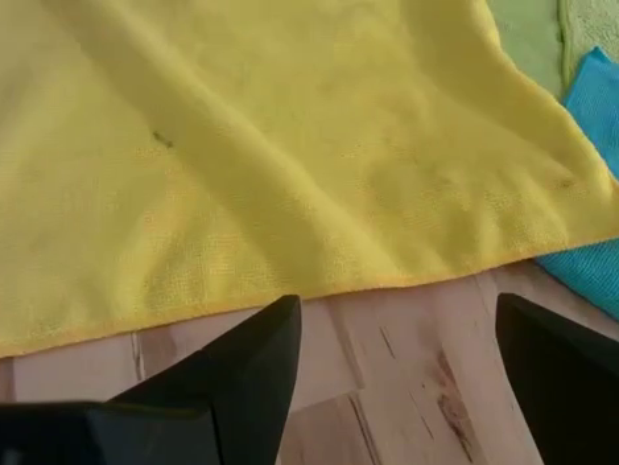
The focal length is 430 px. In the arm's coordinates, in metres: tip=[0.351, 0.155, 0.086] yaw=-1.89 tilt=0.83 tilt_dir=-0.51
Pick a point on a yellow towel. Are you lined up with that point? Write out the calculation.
Yellow towel: pixel (210, 156)
Where the gripper would land if lowered vertically: (337, 372)
Gap right in the image ≈ -0.072 m
Gap up in the image ≈ 0.105 m
Image right, in the arm's axes = (cos(yaw), sin(yaw)) = (cos(-1.89), sin(-1.89)) = (-0.314, -0.949)
Image up, in the arm's axes = (-sin(yaw), cos(yaw)) = (0.949, -0.314)
Move = gap right · image right + gap up · image up = -0.072 · (-0.314, -0.949) + 0.105 · (0.949, -0.314) = (0.122, 0.035) m
Target = tip + move = (0.351, 0.155) + (0.122, 0.035) = (0.473, 0.190) m
Distance to move = √(0.122² + 0.035²) = 0.127 m
Lined up (within 0.02 m)? 0.127 ≥ 0.02, so no
